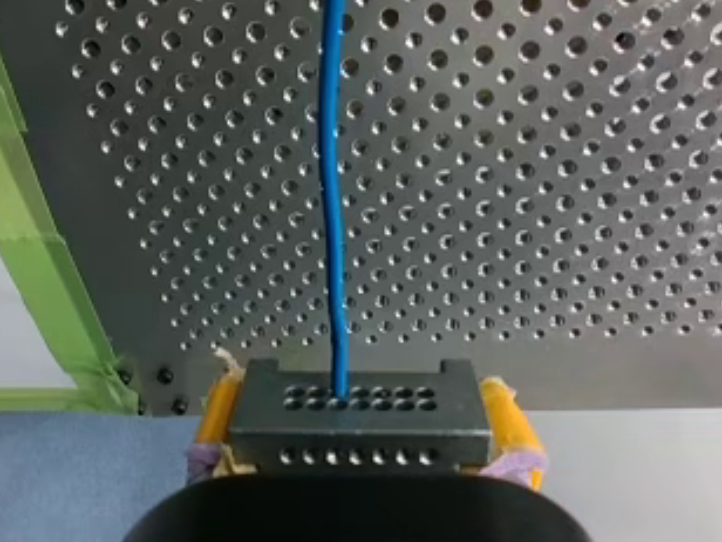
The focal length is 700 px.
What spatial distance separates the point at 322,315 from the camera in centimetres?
41.8

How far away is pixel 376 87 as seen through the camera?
0.326 m

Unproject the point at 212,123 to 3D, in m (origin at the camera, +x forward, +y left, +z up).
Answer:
(0.341, 0.072, 0.071)

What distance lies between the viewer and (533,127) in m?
0.328

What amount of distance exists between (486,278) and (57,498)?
43.1 centimetres

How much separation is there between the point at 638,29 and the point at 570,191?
8.0 centimetres

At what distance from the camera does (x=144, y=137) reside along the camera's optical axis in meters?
0.348

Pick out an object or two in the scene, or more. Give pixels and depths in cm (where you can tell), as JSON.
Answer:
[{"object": "thin blue cable", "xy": [329, 170]}, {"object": "counter", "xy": [580, 170], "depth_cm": 33.7}]

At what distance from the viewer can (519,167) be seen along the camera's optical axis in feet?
1.124

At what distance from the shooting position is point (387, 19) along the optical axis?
30.6 cm

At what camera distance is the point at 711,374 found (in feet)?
1.338

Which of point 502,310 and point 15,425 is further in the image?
point 15,425

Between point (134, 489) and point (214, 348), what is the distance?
0.238 meters

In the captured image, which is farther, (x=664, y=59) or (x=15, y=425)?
(x=15, y=425)

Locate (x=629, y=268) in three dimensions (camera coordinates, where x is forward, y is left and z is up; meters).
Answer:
(0.366, -0.138, 0.001)

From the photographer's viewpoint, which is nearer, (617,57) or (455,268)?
(617,57)

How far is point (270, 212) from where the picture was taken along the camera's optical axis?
375 mm

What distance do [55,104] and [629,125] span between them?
26.7cm
